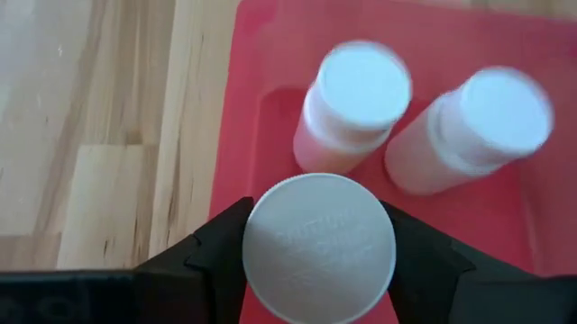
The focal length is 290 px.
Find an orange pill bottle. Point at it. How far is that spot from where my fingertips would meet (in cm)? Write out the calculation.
Where the fingertips would meet: at (317, 215), depth ≈ 11.0 cm
Orange pill bottle: at (320, 246), depth ≈ 7.9 cm
Ahead = object depth - fingertip depth = 7.9 - 11.0 = -3.1 cm
Right of the fingertips ≈ -0.2 cm
Down from the fingertips ≈ 0.3 cm
Total distance = sqrt(ahead^2 + right^2 + down^2) = sqrt((-3.1)^2 + (-0.2)^2 + 0.3^2) = 3.1 cm
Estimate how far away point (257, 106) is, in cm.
18.8
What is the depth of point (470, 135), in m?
0.114
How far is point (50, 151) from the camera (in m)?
0.167
